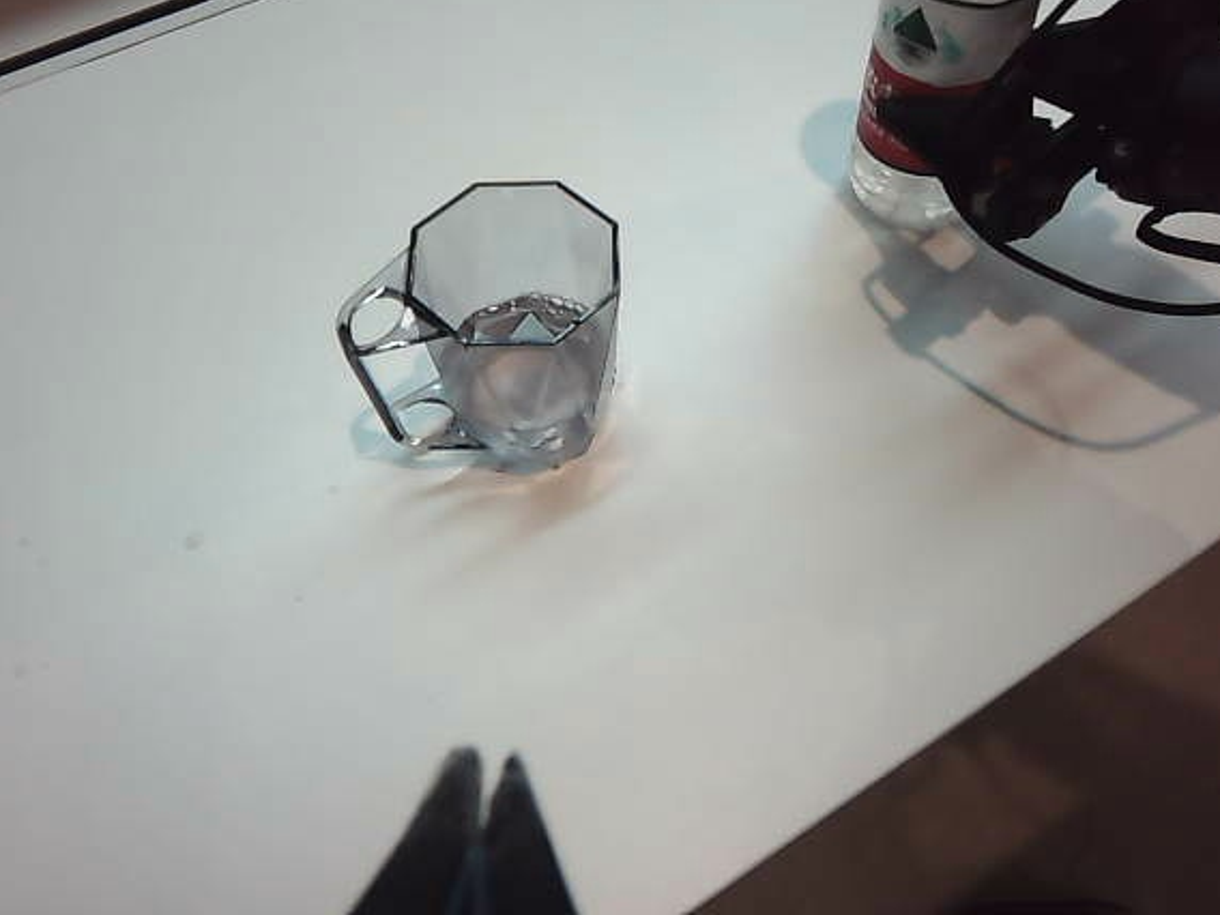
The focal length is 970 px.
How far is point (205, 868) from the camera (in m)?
0.343
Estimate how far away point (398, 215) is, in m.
0.503
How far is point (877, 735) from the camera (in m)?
0.360
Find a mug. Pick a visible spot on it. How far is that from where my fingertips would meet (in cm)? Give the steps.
Where the fingertips would meet: pixel (487, 792), depth ~ 9.5 cm
Mug: pixel (505, 282), depth ~ 41.5 cm
Ahead = object depth - fingertip depth = 41.5 - 9.5 = 32.0 cm
Right of the fingertips ~ -2.4 cm
Down from the fingertips ~ -8.9 cm
Total distance = sqrt(ahead**2 + right**2 + down**2) = sqrt(32.0**2 + (-2.4)**2 + (-8.9)**2) = 33.3 cm
